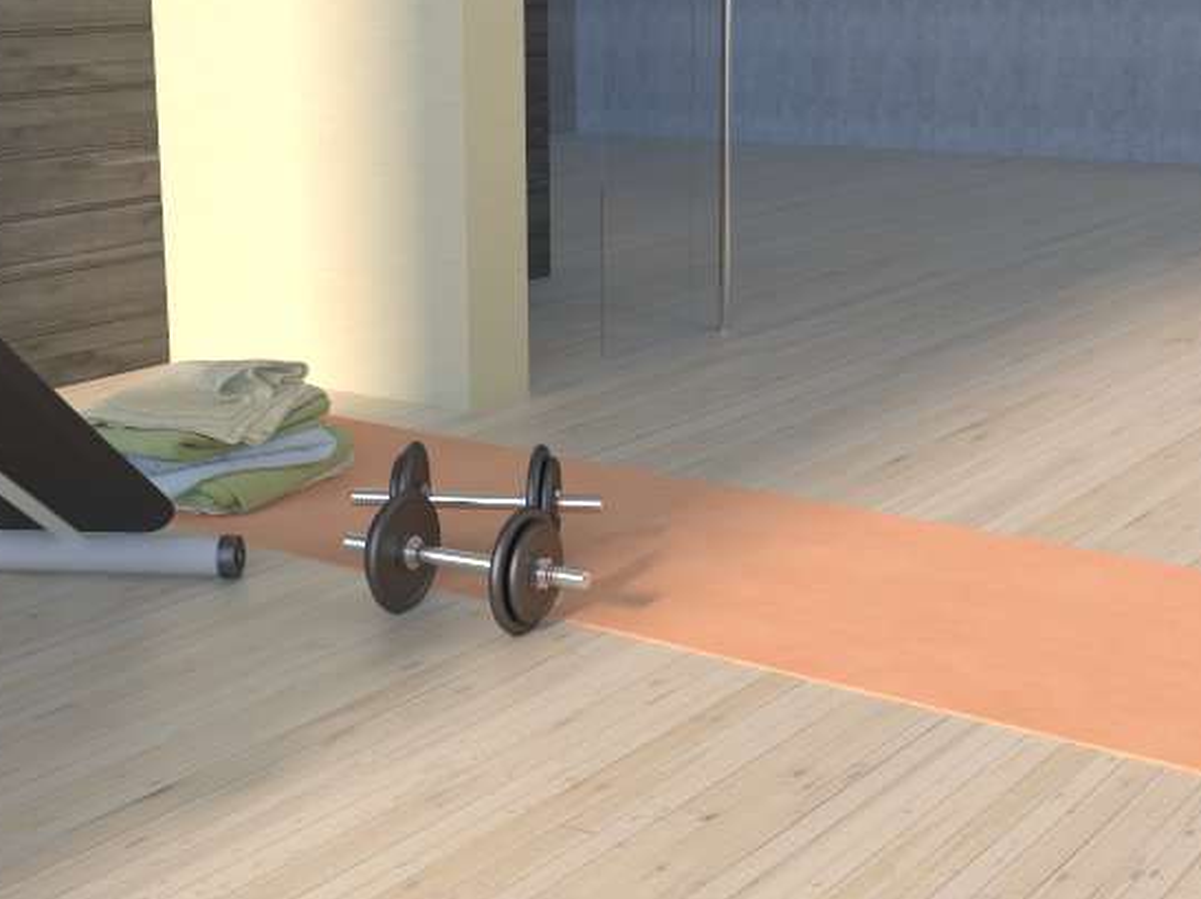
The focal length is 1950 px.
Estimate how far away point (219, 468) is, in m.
3.364
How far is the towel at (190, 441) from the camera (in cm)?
340.3
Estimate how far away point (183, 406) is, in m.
3.330
